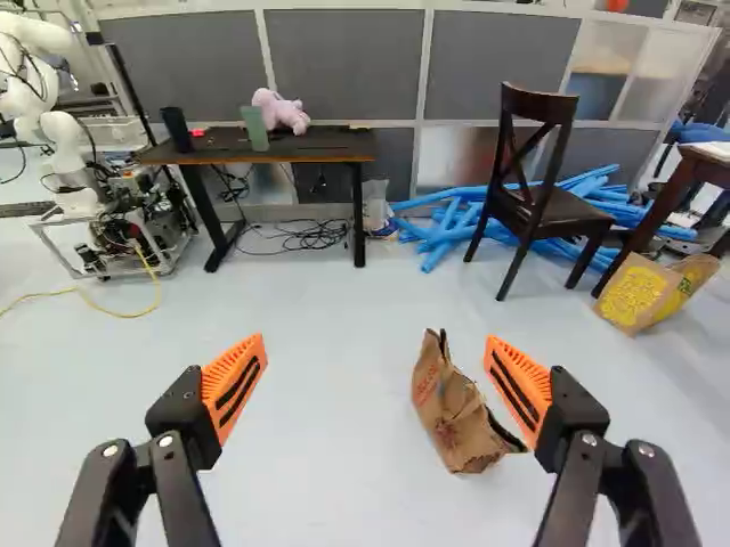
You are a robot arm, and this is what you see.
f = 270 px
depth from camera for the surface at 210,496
The camera depth at the surface at 210,496 is 79.8 cm.
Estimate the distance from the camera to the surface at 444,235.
The surface at 444,235 sits 161.2 cm from the camera.
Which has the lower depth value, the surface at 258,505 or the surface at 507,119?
Comparing the surface at 258,505 with the surface at 507,119, the nearer to the camera is the surface at 258,505.
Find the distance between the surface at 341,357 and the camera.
Looking through the camera, the surface at 341,357 is about 116.9 cm away.
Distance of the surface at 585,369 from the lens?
The surface at 585,369 is at a depth of 112.7 cm.
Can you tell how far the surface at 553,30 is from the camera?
The estimated depth of the surface at 553,30 from the camera is 144.3 cm.
